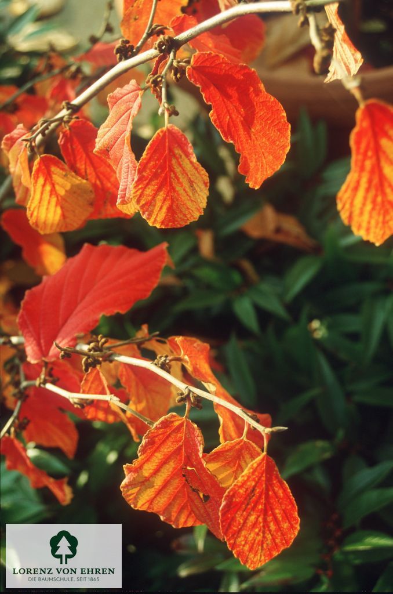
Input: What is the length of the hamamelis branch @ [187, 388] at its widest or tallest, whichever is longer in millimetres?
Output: Looks like 127 mm.
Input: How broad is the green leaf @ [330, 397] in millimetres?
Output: Approximately 25 mm.
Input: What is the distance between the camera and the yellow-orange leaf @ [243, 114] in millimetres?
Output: About 492 mm.
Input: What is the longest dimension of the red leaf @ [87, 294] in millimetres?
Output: I'd say 115 mm.
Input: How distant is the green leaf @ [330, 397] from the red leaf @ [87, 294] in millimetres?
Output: Straight line: 269 mm.
